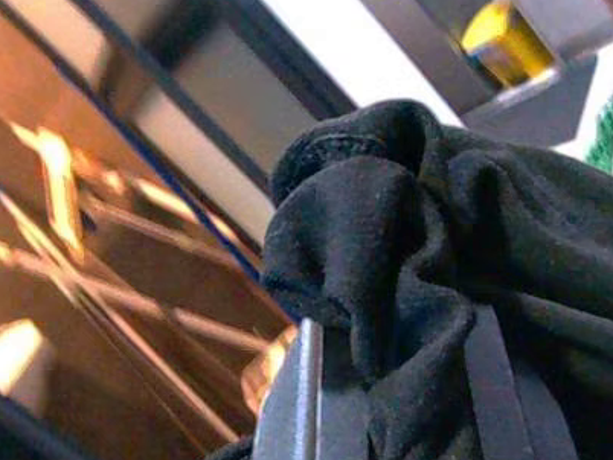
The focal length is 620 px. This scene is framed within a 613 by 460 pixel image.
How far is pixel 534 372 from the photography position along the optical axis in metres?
0.077

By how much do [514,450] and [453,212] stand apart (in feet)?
0.126

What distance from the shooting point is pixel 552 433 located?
2.67 inches

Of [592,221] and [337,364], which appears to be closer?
[337,364]

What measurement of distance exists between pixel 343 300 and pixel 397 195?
17 millimetres

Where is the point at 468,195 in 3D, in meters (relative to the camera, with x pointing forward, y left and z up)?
(0.094, -0.025, 0.005)

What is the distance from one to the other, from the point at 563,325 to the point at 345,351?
0.109 ft

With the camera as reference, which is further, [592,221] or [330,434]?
[592,221]

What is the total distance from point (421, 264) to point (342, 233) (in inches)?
0.44

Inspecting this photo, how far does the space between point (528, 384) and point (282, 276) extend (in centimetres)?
3.4

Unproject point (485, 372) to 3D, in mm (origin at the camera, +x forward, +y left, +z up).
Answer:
(72, -21, -17)

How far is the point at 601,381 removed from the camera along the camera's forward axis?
3.45 inches

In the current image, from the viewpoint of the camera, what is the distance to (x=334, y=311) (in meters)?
0.080

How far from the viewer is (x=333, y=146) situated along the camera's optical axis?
10.0cm

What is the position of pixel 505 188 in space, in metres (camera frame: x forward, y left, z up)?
(0.098, -0.032, 0.007)

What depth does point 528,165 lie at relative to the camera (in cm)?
11.4

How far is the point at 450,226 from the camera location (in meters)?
0.092

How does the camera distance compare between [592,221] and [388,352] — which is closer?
[388,352]

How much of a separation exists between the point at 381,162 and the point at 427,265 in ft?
0.054

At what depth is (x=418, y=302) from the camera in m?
0.077

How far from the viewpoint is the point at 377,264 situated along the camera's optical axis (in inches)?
3.03
